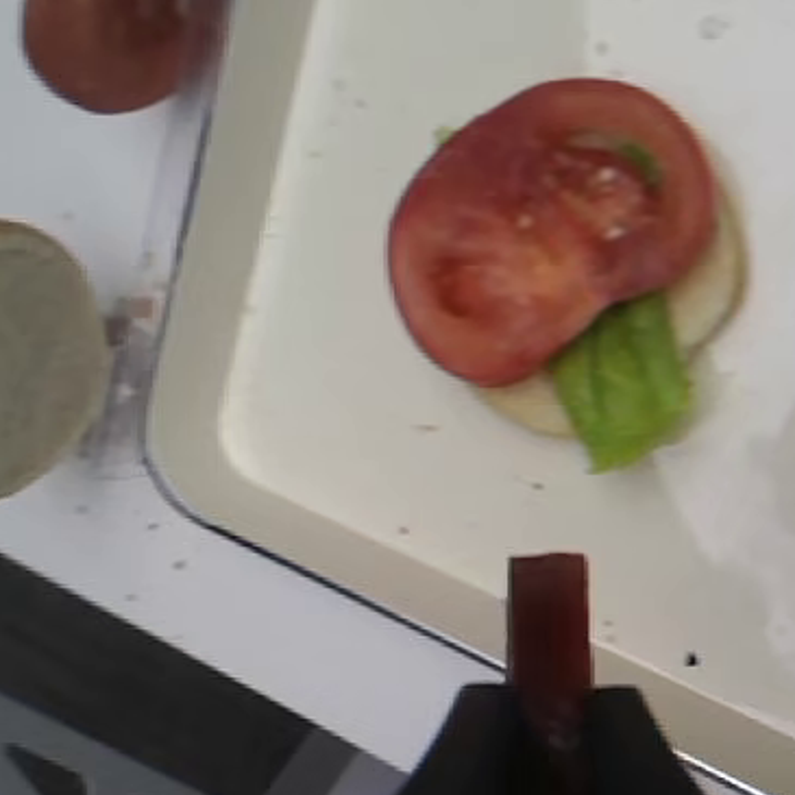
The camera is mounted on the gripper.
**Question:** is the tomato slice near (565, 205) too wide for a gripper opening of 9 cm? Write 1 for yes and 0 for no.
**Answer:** 0

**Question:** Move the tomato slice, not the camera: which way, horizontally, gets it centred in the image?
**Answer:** Left.

